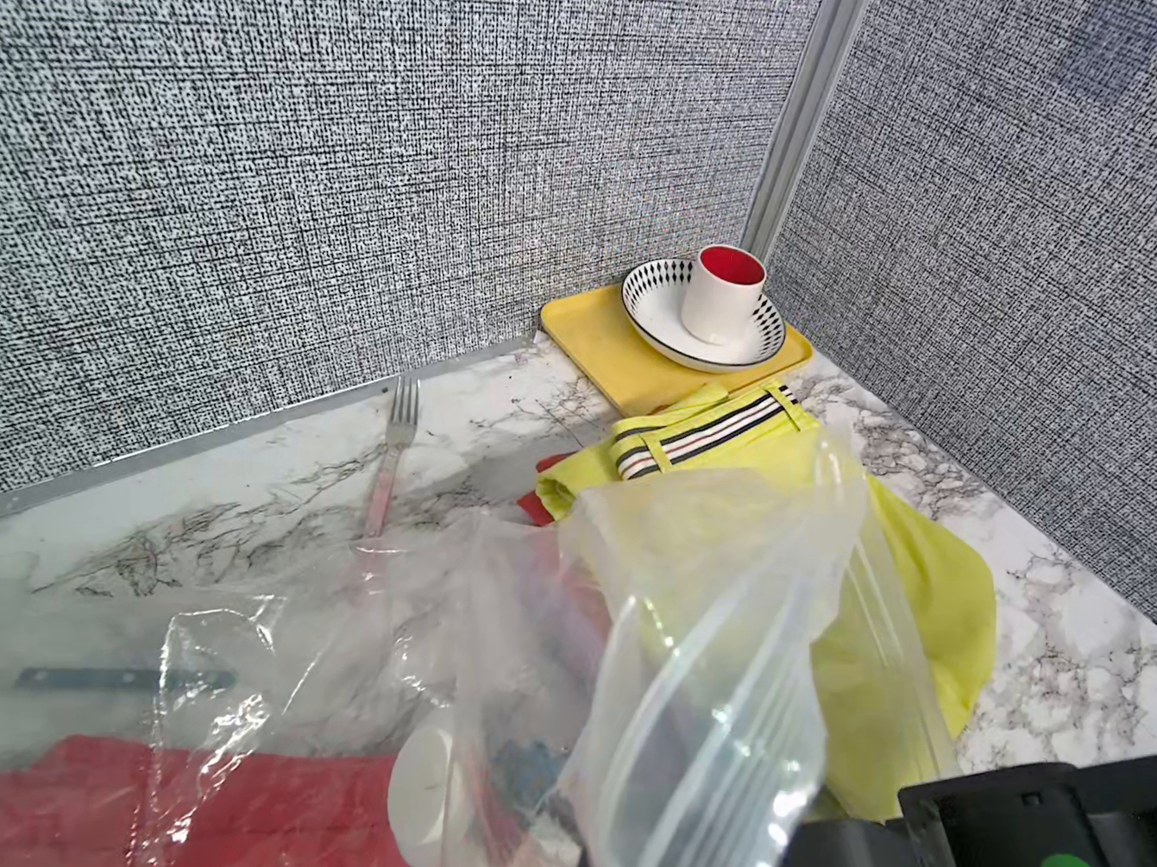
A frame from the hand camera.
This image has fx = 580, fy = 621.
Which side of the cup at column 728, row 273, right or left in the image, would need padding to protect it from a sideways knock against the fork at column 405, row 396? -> left
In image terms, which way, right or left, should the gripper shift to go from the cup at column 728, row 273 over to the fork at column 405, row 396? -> left
